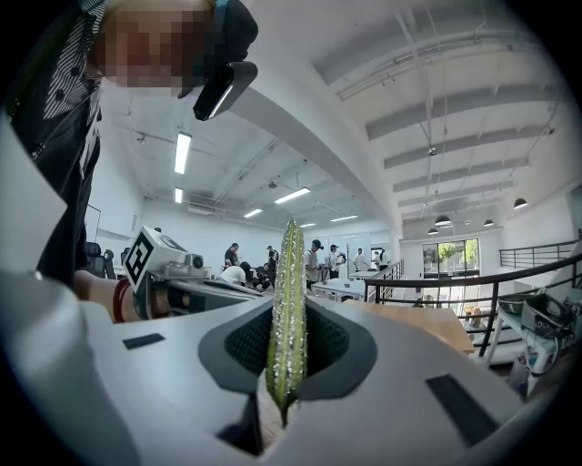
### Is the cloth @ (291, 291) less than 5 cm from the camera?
no

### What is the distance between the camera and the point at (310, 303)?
8.5 cm

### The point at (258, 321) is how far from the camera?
7.1 cm

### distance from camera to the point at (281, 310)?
7.2 cm

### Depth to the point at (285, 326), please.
6.4 cm

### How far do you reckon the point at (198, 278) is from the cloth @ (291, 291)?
16.5 cm

